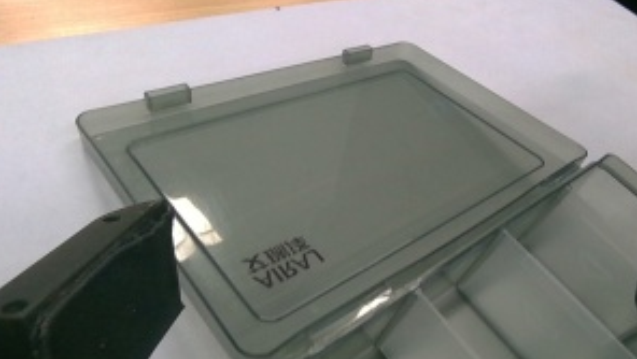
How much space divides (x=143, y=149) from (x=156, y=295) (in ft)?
0.46

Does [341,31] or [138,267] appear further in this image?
[341,31]

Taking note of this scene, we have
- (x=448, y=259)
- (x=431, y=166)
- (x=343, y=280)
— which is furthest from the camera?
(x=431, y=166)

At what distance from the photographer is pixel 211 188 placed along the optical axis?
0.20 metres

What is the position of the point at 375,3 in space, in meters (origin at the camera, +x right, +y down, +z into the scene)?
(0.044, -0.133, 0.360)

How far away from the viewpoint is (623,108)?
1.121 ft

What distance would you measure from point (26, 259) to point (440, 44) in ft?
0.94

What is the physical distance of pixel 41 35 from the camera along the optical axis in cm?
27.9

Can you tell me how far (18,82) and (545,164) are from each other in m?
0.27

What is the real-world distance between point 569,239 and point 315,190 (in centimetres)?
11.5

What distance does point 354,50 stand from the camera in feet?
0.94

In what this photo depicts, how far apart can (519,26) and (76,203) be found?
0.36 metres

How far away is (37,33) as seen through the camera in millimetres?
281

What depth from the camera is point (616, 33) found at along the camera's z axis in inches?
17.25

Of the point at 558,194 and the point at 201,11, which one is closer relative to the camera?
the point at 558,194

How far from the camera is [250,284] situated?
0.18 meters

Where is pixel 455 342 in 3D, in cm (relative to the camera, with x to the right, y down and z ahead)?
(4.0, 4.8, 13.0)

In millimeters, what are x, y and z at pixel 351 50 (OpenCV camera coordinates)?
(21, -77, 284)

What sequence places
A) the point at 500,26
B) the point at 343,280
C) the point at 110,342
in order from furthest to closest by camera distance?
1. the point at 500,26
2. the point at 343,280
3. the point at 110,342

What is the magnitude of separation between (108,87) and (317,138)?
10.2 cm

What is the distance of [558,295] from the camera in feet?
0.50

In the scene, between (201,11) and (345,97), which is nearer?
(345,97)

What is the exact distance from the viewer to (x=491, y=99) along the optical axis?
0.29 meters
